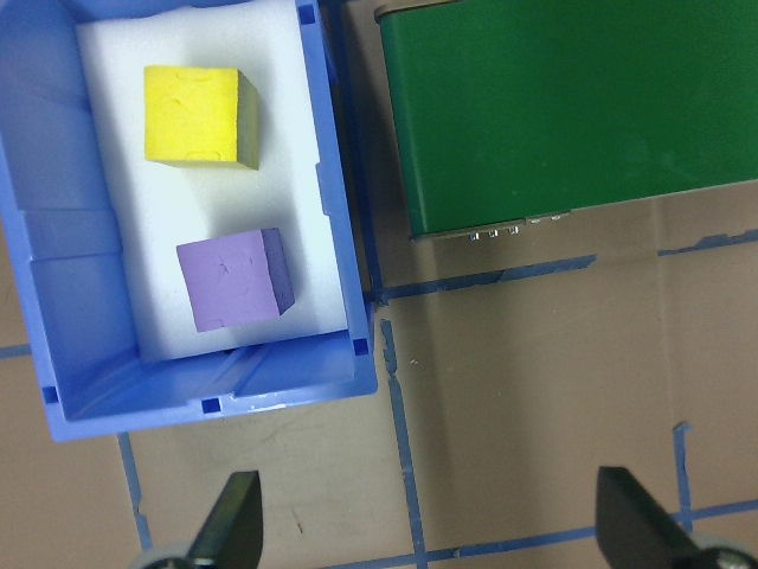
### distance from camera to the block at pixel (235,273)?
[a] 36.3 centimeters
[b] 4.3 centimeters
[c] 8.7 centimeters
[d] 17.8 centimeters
[a]

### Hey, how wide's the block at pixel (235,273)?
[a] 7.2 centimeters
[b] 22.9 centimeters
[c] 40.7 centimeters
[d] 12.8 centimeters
[a]

